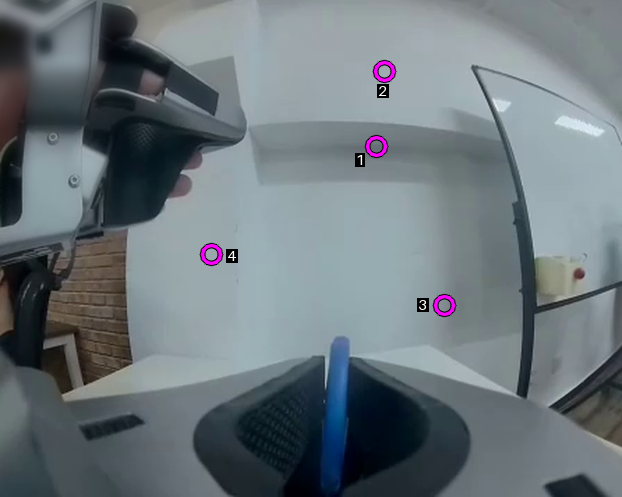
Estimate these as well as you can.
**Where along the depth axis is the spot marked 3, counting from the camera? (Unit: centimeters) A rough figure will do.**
68 cm.

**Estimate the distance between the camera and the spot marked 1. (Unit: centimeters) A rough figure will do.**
76 cm.

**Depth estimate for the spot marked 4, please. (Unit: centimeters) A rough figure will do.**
56 cm.

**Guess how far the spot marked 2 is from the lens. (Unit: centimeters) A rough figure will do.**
66 cm.

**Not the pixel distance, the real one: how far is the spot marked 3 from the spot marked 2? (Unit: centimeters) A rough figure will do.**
96 cm.

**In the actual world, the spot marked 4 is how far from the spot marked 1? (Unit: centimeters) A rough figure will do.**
70 cm.

